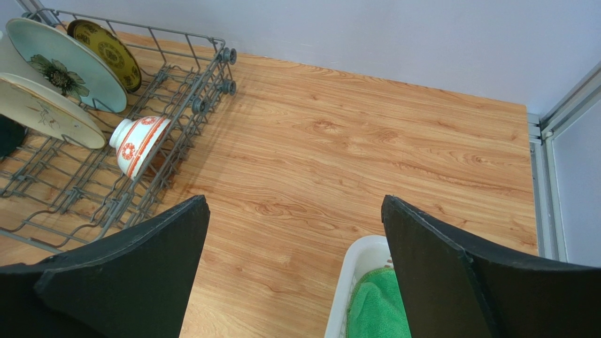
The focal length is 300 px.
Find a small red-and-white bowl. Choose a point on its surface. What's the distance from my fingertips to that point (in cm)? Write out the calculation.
Where the fingertips would meet: at (295, 202), depth: about 14.9 cm
Small red-and-white bowl: at (136, 134), depth: about 44.2 cm
Forward = object depth - fingertip depth = 44.2 - 14.9 = 29.3 cm
Right of the fingertips: about -23.4 cm
Down from the fingertips: about -6.6 cm
Total distance = sqrt(forward^2 + right^2 + down^2) = sqrt(29.3^2 + (-23.4)^2 + (-6.6)^2) = 38.1 cm
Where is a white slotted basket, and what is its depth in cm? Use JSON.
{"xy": [368, 252], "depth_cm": 35.4}
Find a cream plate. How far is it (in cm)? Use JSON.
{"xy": [32, 104], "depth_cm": 49.5}
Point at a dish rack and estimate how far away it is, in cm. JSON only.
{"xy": [59, 174], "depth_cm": 54.0}
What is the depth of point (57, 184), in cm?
52.8
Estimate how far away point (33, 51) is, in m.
0.528
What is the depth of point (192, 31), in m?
0.678
